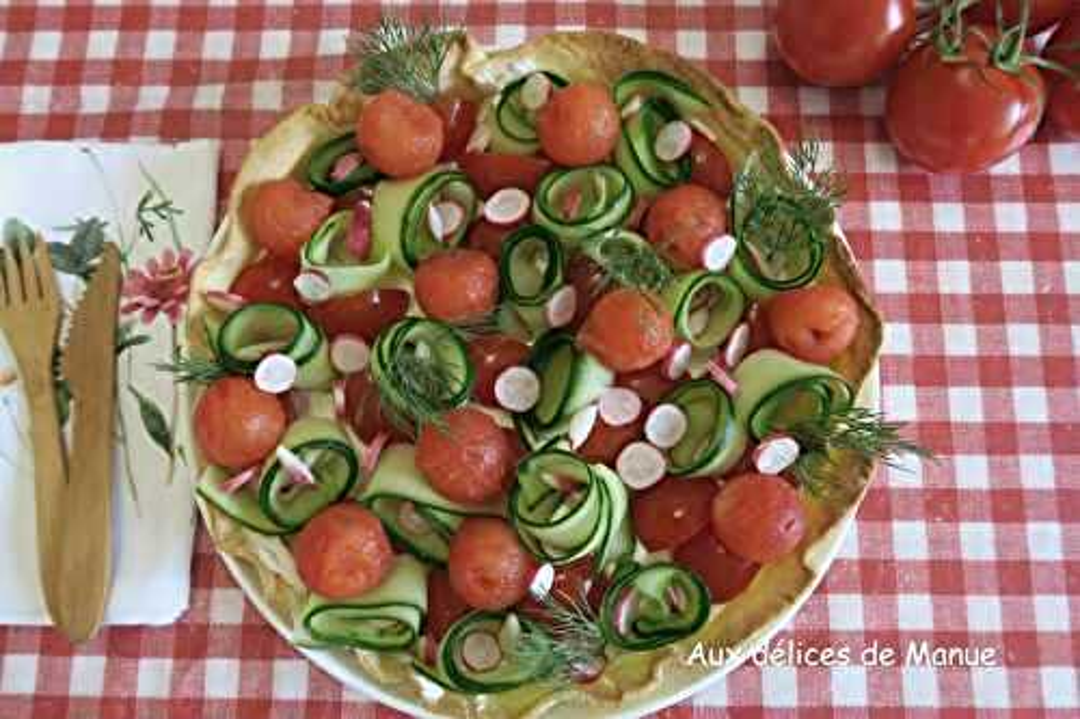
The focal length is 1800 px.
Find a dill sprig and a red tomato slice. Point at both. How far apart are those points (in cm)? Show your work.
Dill sprig: at (847, 443), depth ≈ 70.8 cm
Red tomato slice: at (361, 311), depth ≈ 74.6 cm
Gap across the image ≈ 20.2 cm
Depth gap = 74.6 - 70.8 = 3.8 cm
Distance = sqrt(gap across the image^2 + depth gap^2) = sqrt(20.2^2 + 3.8^2) = 20.6 cm
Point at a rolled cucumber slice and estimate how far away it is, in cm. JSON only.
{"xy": [420, 502], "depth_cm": 70.9}
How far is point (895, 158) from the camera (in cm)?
82.5
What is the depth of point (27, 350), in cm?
77.9
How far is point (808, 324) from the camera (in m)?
0.720
